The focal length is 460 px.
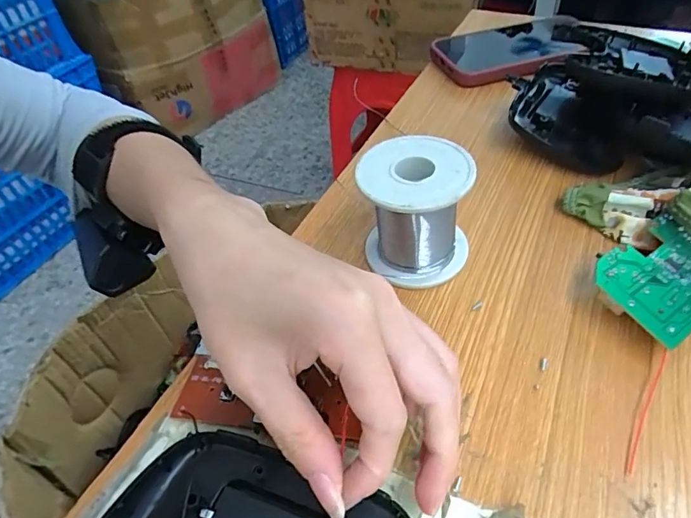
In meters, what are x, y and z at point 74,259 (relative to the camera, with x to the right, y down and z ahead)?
(-0.800, 0.000, 1.500)

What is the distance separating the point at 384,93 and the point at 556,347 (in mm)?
953

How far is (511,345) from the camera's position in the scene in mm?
235

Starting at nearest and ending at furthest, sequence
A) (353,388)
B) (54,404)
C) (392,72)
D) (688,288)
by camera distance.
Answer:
(353,388) → (688,288) → (54,404) → (392,72)

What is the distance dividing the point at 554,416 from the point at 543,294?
0.074 m

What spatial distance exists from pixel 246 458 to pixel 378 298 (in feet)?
0.319

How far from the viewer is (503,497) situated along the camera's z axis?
18.7 centimetres

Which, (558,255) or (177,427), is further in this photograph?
(558,255)

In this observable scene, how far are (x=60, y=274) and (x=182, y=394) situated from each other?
140.7 centimetres

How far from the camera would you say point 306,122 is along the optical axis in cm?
182.5

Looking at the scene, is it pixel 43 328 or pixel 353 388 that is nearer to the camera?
pixel 353 388

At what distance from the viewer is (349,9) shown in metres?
0.960

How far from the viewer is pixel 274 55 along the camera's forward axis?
1.884m

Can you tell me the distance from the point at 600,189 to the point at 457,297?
0.399ft

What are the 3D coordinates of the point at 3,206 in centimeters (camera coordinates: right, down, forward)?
(-86.2, -13.3, 129.9)

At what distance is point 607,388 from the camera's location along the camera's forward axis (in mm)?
212

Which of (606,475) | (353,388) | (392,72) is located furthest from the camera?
(392,72)

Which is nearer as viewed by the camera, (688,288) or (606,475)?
(606,475)

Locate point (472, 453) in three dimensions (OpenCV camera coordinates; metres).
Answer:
(0.057, 0.086, 0.201)

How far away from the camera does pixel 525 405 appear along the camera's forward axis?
0.213 metres

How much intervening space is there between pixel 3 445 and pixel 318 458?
0.474 metres

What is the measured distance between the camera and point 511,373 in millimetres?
225

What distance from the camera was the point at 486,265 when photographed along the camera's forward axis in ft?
0.903
